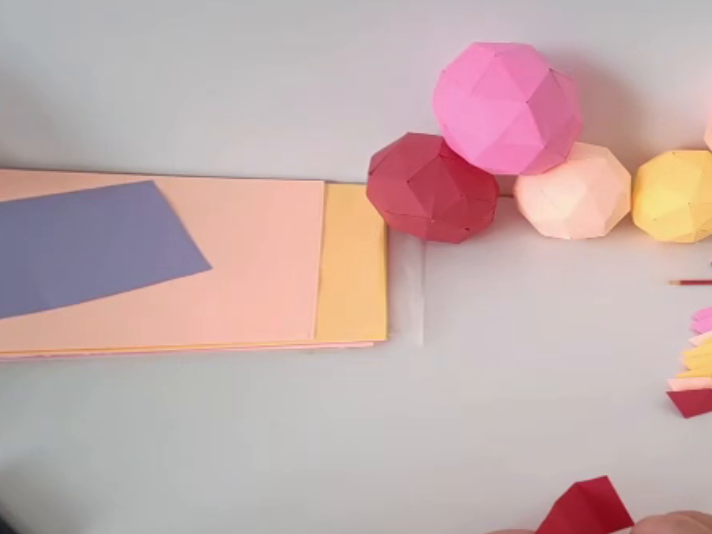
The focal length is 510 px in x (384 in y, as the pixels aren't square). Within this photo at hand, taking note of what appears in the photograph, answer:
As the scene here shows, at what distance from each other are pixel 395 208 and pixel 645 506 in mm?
323

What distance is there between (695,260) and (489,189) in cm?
19.1

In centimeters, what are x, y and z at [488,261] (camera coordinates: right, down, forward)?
(10.0, -1.2, 43.5)

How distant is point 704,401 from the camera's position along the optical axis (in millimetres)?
276

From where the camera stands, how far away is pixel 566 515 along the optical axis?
19.9cm

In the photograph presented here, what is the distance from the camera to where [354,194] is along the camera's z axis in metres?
0.51

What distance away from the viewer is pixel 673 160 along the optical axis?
383 millimetres

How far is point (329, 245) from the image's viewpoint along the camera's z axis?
46.3 cm

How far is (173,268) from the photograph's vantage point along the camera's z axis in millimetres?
457

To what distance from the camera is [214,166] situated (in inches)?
21.21

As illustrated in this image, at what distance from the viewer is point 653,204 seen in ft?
1.28

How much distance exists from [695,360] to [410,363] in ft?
0.68

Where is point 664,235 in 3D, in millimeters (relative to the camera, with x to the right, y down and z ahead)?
(238, -50, 392)

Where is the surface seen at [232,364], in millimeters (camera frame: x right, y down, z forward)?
(-77, 85, 387)

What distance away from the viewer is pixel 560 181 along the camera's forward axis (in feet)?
1.27
